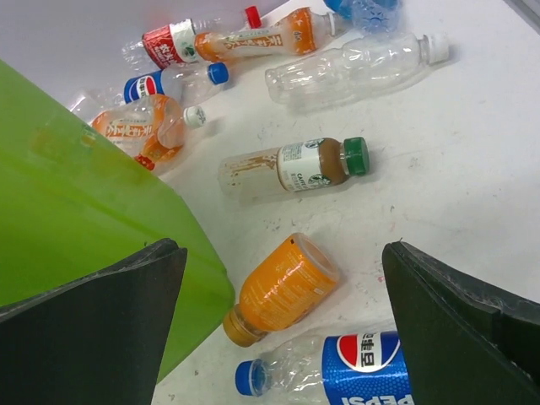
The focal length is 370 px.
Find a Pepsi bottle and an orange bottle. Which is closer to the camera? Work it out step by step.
Pepsi bottle: at (335, 370), depth ~ 28.2 cm
Orange bottle: at (293, 280), depth ~ 32.4 cm
Compare the depths: 28.2 < 32.4
Answer: Pepsi bottle
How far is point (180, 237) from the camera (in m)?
0.364
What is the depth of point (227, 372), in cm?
37.7
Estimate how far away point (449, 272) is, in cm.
10.4
